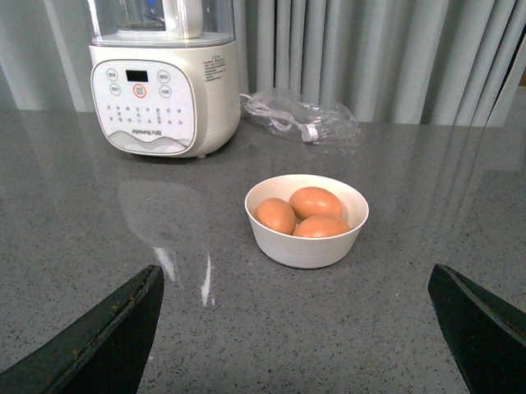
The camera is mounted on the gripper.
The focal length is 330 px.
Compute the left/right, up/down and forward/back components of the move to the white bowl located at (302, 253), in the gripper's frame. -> 2.5 cm right, 11.0 cm down and 14.6 cm forward
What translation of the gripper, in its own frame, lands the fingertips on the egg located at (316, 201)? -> 4.4 cm right, 9.7 cm down and 21.1 cm forward
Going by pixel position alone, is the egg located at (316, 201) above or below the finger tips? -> Above
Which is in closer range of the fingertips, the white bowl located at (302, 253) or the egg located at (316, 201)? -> The white bowl
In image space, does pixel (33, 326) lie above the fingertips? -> No
